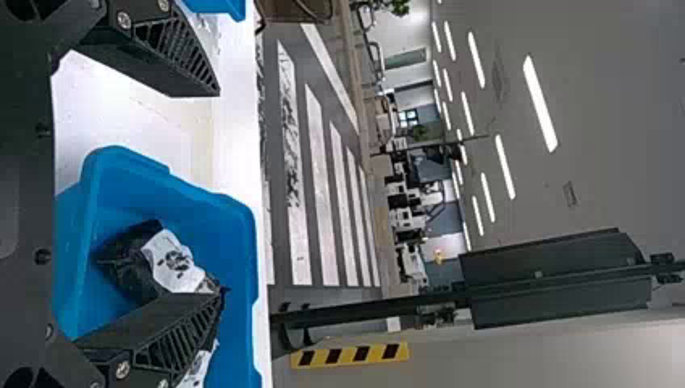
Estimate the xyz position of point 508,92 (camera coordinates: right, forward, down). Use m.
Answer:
(2.513, 5.486, -1.563)

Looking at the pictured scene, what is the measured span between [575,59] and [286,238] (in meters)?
3.21

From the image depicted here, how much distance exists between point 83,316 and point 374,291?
18.679 ft

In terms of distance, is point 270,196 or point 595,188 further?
point 595,188

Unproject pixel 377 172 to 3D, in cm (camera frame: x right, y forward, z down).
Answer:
(61.0, 736.1, -42.3)

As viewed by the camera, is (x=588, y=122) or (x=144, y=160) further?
(x=588, y=122)

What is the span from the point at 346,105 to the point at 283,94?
128.30 inches

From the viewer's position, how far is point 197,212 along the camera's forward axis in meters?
0.41

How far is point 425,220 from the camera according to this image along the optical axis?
10.35 metres

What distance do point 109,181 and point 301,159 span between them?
3.09 m

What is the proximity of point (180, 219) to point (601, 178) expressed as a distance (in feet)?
12.84

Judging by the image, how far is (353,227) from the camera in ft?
16.24

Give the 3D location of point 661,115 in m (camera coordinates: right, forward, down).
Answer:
(2.175, 2.417, -0.533)

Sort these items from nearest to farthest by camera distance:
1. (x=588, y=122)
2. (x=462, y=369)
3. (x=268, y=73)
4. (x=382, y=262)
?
(x=462, y=369) < (x=268, y=73) < (x=588, y=122) < (x=382, y=262)

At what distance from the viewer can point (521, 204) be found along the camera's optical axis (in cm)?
592.6

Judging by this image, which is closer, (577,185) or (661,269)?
(661,269)

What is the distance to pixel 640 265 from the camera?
1.37m

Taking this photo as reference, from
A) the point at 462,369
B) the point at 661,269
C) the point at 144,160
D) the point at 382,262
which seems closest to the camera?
the point at 144,160

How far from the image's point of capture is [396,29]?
322.21 inches

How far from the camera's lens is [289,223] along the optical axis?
2.81m

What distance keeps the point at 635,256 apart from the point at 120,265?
70.98 inches

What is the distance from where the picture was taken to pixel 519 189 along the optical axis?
5.92 m

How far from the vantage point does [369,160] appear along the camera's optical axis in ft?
23.42
